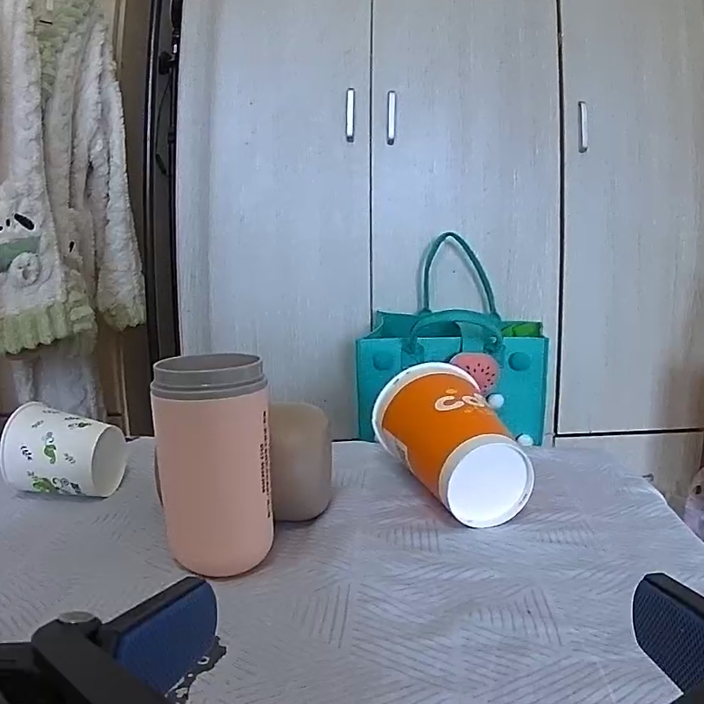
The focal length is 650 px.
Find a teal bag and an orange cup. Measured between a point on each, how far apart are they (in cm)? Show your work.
Teal bag: pixel (402, 341), depth ≈ 96.4 cm
Orange cup: pixel (436, 423), depth ≈ 43.0 cm
Offset in the image plane ≈ 13.7 cm
Depth offset = 96.4 - 43.0 = 53.4 cm
Distance = √(offset in the image plane² + depth offset²) = √(13.7² + 53.4²) = 55.1 cm
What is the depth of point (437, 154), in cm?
107.8
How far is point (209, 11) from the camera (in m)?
0.950
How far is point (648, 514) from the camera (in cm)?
42.6
